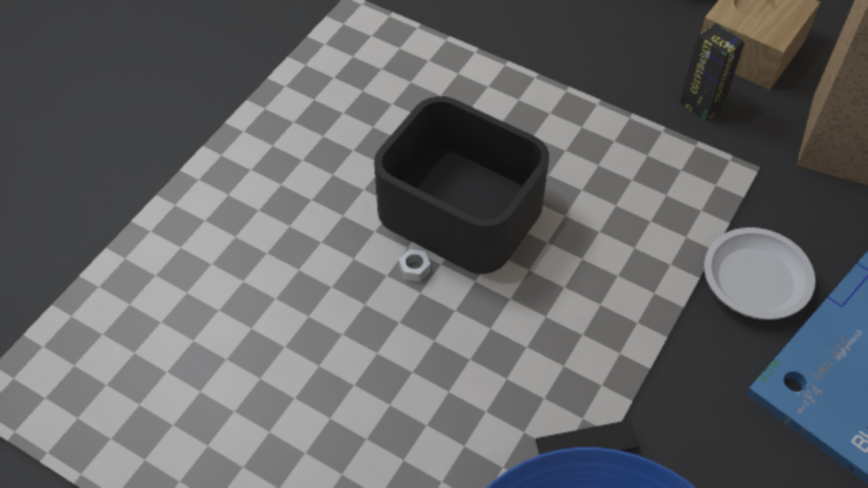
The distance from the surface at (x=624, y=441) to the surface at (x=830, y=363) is 150 mm.
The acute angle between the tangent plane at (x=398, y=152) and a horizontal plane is 90°.
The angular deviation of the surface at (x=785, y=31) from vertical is 89°.
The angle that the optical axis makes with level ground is 55°.
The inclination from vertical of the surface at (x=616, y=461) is 40°.
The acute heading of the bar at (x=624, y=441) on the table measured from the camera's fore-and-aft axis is 78°.
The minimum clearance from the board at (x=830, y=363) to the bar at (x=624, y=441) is 81 mm.
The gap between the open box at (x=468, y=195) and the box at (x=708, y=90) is 150 mm.
